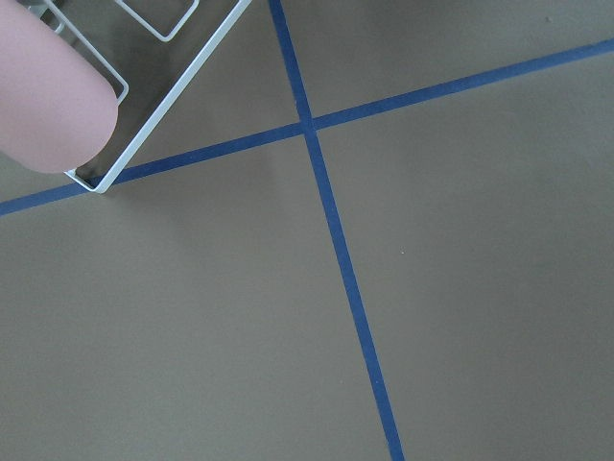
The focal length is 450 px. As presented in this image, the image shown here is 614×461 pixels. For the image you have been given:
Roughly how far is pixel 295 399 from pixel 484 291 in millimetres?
170

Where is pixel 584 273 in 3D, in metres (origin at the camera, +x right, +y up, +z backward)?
(0.217, -0.031, -0.348)

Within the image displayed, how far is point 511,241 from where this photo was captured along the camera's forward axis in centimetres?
35.0

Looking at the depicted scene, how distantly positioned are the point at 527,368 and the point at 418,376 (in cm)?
8.4

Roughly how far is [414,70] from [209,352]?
276mm

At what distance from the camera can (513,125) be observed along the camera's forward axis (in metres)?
0.352

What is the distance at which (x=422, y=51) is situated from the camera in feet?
1.164

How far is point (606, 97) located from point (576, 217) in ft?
0.323

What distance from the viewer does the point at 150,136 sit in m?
0.357

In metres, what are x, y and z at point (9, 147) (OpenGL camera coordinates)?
(-0.177, 0.051, -0.264)

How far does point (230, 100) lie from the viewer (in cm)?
35.6

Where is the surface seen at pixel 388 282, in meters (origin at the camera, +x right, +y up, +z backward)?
(0.063, -0.039, -0.351)

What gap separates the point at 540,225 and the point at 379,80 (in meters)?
0.171

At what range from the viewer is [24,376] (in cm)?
35.3

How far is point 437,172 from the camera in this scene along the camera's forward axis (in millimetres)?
352

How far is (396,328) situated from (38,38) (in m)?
0.304

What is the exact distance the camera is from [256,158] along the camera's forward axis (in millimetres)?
355

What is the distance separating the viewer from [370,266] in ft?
1.153
